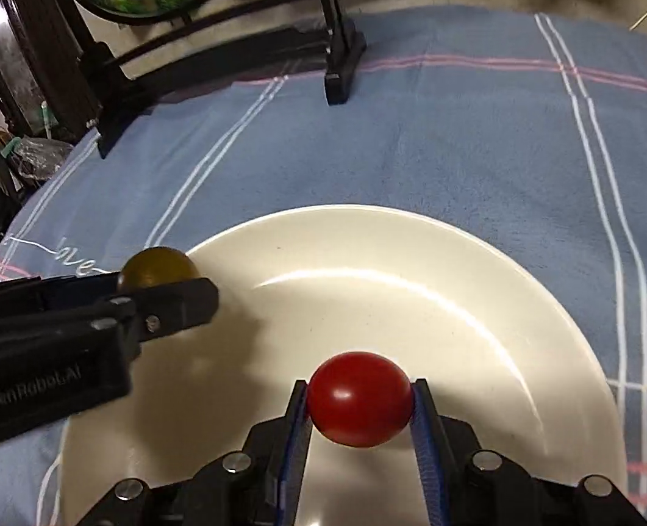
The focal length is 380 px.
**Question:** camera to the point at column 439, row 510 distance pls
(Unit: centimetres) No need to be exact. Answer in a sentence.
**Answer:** The camera sees the point at column 439, row 510 at a depth of 6cm.

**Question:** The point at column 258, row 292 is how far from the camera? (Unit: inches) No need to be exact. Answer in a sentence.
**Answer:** The range from the camera to the point at column 258, row 292 is 8in.

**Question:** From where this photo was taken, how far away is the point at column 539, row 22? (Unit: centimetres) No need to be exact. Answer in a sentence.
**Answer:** The point at column 539, row 22 sits 33cm from the camera.

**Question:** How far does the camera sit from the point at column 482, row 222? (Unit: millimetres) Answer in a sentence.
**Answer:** Seen from the camera, the point at column 482, row 222 lies at a depth of 190mm.

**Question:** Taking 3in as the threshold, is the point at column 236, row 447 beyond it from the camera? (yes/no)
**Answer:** Yes.

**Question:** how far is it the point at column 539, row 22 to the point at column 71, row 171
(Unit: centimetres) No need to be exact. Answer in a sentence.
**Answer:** The point at column 71, row 171 lies at a distance from the point at column 539, row 22 of about 65cm.

